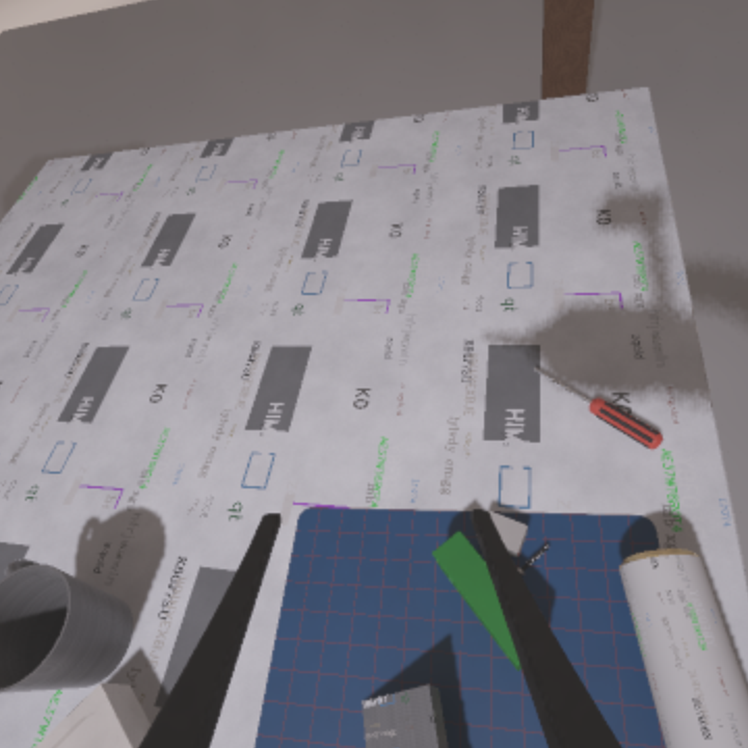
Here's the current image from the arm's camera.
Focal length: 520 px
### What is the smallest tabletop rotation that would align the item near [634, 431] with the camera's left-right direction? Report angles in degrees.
46 deg

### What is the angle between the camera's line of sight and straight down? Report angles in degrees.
36 deg

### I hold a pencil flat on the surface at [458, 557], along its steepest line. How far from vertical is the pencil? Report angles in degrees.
90 deg

